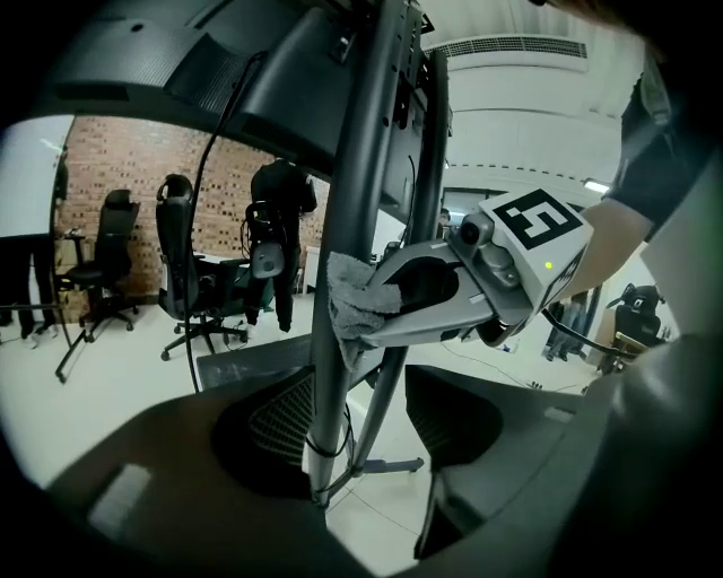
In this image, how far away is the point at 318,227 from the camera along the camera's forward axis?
2819 millimetres

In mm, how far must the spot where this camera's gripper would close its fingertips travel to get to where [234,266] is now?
1216

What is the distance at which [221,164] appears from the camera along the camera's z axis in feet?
4.691

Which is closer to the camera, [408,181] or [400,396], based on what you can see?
[408,181]

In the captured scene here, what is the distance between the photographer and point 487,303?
104 millimetres

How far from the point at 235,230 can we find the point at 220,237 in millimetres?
202

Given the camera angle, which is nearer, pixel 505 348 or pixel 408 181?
pixel 408 181

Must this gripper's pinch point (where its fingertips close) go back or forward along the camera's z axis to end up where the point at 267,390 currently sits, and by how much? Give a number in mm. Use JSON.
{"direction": "back", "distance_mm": 56}

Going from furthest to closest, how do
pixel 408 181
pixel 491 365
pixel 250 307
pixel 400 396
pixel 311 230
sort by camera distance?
pixel 311 230, pixel 491 365, pixel 250 307, pixel 400 396, pixel 408 181

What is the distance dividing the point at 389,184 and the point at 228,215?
7.394ft

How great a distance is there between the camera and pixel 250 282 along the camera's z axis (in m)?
1.184

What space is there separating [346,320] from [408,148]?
43.8cm

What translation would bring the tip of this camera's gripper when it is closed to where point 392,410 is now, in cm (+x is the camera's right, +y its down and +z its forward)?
(19.0, 72.8, 80.8)

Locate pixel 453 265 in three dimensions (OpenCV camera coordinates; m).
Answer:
(0.080, -0.017, 0.135)

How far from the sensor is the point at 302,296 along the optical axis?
8.969ft

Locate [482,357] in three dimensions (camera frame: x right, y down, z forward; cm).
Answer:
(145.6, 85.8, 169.5)

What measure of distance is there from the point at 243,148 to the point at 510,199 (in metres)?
2.724

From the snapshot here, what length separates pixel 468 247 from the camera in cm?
12.7

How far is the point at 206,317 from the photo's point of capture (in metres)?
1.058

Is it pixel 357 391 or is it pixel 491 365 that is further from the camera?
pixel 491 365

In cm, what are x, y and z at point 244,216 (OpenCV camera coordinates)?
(-147.6, -88.5, 183.8)

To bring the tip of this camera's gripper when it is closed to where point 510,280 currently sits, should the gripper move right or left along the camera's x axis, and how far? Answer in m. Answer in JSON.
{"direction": "right", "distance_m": 0.097}

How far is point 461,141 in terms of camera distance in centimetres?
198.7

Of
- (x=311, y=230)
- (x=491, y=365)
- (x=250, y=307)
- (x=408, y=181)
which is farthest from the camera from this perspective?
(x=311, y=230)

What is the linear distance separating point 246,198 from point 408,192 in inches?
89.69

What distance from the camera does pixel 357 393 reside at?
1.057 m

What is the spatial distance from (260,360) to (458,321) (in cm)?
35.5
